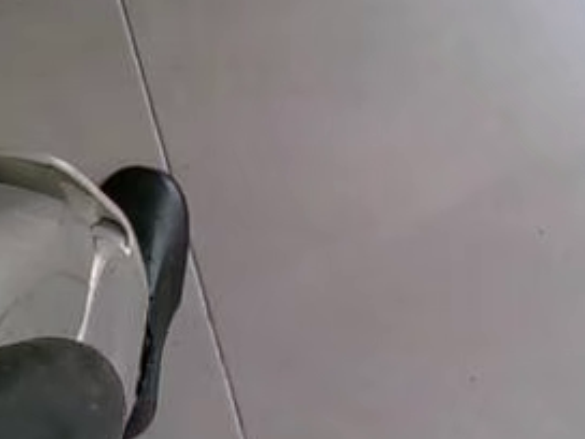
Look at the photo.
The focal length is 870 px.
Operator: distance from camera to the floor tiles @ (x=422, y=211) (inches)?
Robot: Around 25 in
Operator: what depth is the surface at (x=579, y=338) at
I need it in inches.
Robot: Around 25 in
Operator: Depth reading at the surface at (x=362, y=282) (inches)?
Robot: Around 25 in
